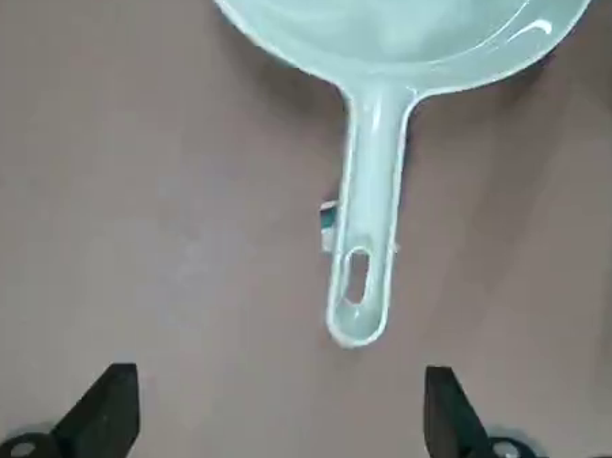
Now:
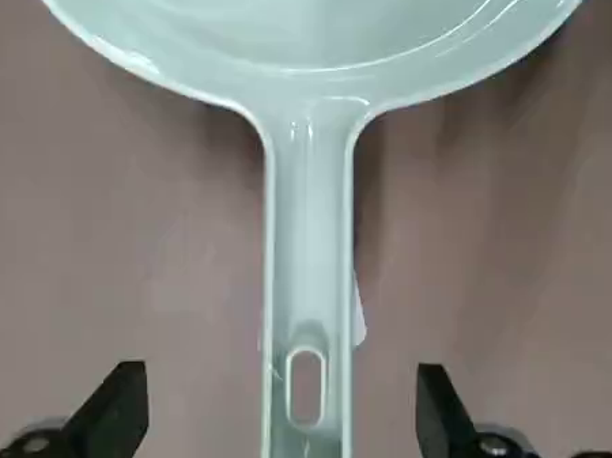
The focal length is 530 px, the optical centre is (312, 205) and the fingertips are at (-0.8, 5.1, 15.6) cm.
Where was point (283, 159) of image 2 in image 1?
[359, 123]
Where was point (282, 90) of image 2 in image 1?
[360, 75]
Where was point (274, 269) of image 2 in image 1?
[346, 194]
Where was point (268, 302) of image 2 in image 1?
[342, 216]
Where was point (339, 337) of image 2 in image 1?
[383, 246]
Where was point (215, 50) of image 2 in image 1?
[313, 43]
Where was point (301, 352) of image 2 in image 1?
[358, 250]
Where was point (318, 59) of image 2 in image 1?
[384, 56]
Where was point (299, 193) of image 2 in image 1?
[367, 148]
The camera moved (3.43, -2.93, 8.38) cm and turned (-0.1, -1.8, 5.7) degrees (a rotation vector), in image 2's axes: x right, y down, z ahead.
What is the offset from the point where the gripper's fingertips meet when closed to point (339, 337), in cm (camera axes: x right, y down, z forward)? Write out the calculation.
In image 1: (383, 246)
Lens distortion: small
Without the rotation = (383, 246) rotated by (0.1, 1.8, -5.7) degrees = (404, 237)
Parallax in y = 237 - 337 = -100 px
Pixels from centre = 237 - 205 = 32 px
Depth = (focal length * move down - pixels from centre * move ahead) / parallax = (530 * (-2.93) - 32 * 8.38) / (-100) = (-1552.9 - 268.16) / (-100) = -1821.06 / (-100) = 18.2 cm
Right of the camera = (x - centre x) * depth / focal length = (339 - 312) * 18.2 / 530 = 0.9 cm
Down from the camera = (y - centre y) * depth / focal length = (337 - 205) * 18.2 / 530 = 4.5 cm
From the fingertips = (right, down, depth) - fingertips = (0.9, 4.5, 18.2) - (-0.8, 5.1, 15.6) = (1.7, -0.6, 2.6) cm
Between the fingers? no
